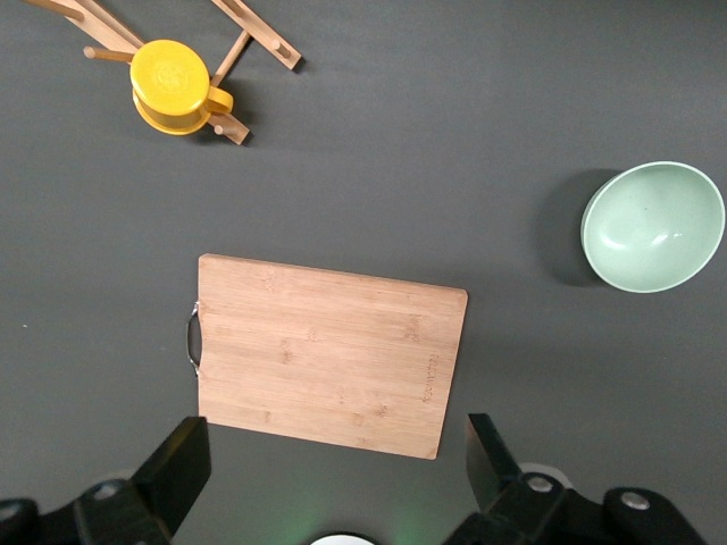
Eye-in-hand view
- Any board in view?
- Yes.
